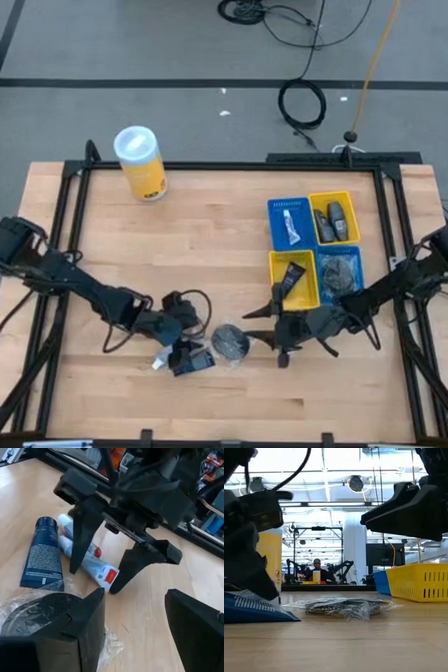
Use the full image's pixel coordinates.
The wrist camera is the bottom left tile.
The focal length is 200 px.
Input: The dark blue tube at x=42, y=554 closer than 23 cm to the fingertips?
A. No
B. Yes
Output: B.
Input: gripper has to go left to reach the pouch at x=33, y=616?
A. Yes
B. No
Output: A.
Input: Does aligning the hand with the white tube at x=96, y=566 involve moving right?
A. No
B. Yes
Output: A.
